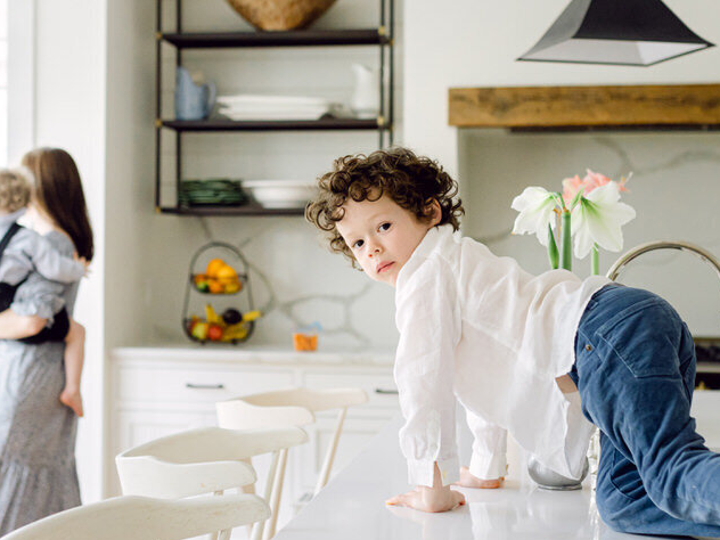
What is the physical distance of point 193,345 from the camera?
14.0 feet

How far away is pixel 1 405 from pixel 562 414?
2.11 m

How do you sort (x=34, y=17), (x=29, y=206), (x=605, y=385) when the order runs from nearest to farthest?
(x=605, y=385), (x=29, y=206), (x=34, y=17)

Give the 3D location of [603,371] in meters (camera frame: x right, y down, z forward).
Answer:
(0.30, 0.13, 1.39)

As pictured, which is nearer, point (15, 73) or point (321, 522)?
point (321, 522)

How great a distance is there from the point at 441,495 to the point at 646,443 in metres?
0.29

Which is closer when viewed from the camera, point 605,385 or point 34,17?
point 605,385

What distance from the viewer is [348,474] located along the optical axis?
1.72m

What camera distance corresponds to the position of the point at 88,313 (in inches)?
153

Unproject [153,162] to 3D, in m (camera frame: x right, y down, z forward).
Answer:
(-0.85, -0.44, 4.41)

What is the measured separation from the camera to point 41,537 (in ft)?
3.62

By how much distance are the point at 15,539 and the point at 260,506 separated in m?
0.29

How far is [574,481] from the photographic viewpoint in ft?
5.42

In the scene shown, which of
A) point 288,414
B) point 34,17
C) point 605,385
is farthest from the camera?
point 34,17

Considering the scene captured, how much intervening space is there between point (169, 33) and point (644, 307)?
3.14m

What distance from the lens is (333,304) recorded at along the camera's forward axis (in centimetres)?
446

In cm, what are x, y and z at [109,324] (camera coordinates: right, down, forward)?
(-91, 20, 395)

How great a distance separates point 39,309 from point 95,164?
3.03 feet

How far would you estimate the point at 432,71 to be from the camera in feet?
12.9

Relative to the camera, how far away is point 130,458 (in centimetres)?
158

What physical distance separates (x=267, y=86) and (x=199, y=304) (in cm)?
95

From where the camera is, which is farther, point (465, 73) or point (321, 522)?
point (465, 73)

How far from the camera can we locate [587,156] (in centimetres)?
429
